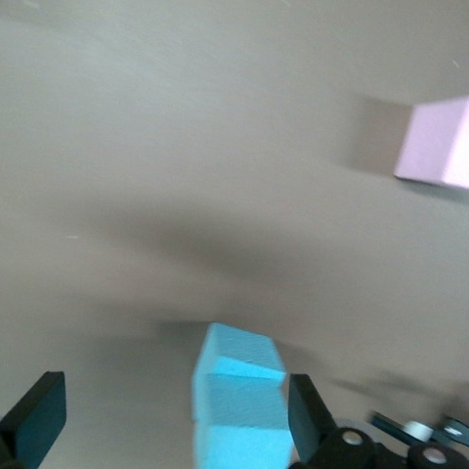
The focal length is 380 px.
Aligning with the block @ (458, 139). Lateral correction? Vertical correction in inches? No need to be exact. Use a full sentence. The end effector points straight at the block @ (458, 139) after shifting 7 inches to the right and 5 inches up.
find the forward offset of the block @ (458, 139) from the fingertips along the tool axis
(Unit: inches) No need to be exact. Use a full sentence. To be level with the block @ (458, 139), the gripper must still advance 4 inches.
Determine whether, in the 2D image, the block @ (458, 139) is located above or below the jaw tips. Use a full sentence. The block @ (458, 139) appears above the jaw tips in the 2D image.
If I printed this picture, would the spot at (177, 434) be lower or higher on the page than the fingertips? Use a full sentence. The spot at (177, 434) is lower in the picture.
